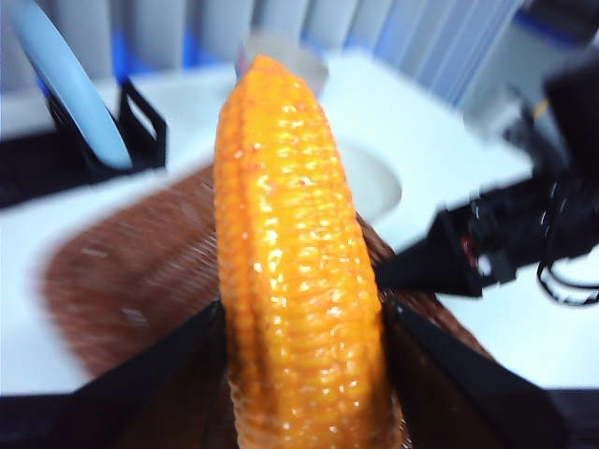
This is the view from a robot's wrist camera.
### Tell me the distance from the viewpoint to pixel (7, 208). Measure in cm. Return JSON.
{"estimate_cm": 46.8}

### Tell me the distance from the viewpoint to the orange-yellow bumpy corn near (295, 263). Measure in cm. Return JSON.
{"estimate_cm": 10.9}

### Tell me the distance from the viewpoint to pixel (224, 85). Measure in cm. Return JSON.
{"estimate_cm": 80.3}

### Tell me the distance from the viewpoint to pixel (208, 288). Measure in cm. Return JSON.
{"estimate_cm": 40.2}

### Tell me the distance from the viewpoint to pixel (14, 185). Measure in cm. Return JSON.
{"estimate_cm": 47.6}

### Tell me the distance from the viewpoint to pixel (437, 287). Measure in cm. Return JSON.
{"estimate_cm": 29.0}

